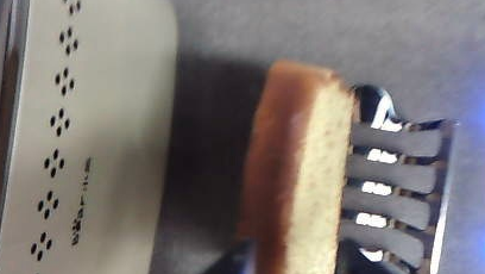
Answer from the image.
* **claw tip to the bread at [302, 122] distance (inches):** 2.4
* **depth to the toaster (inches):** 6.5
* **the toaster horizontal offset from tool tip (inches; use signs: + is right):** -3.0
